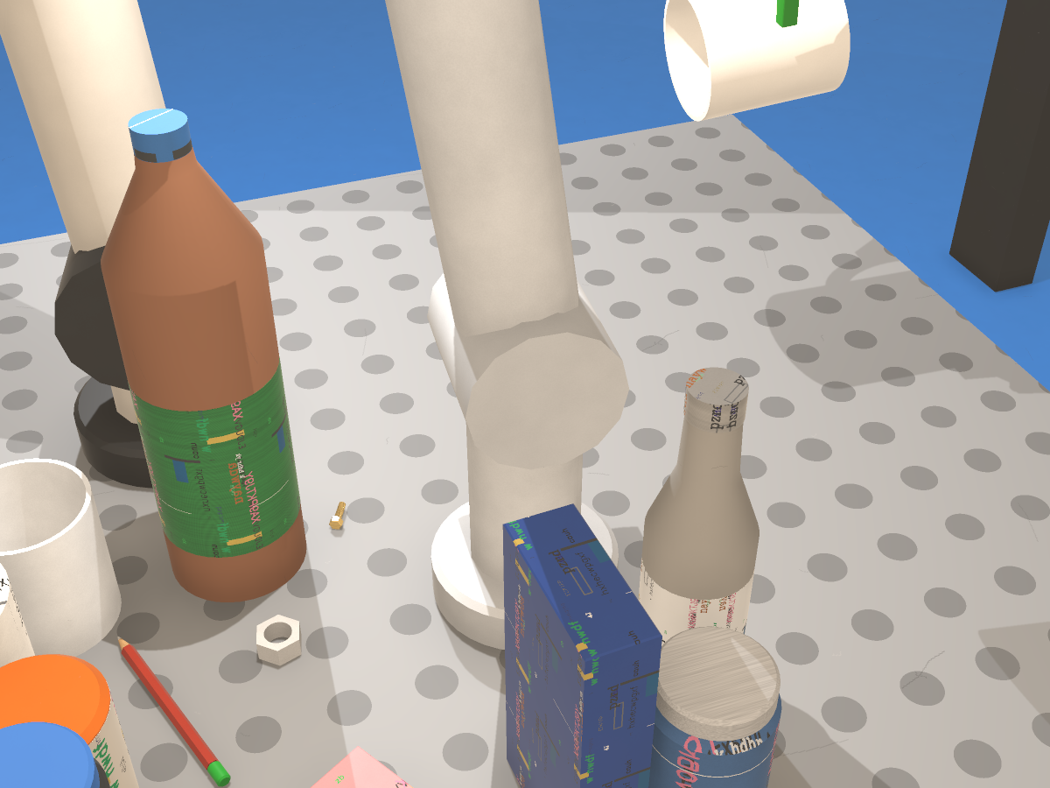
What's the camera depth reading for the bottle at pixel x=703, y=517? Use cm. 65.0
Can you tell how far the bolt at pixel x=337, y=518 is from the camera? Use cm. 87.7
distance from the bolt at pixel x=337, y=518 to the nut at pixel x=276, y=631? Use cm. 10.2
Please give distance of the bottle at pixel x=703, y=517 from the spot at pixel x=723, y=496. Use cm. 1.5
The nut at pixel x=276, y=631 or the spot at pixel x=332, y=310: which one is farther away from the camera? spot at pixel x=332, y=310
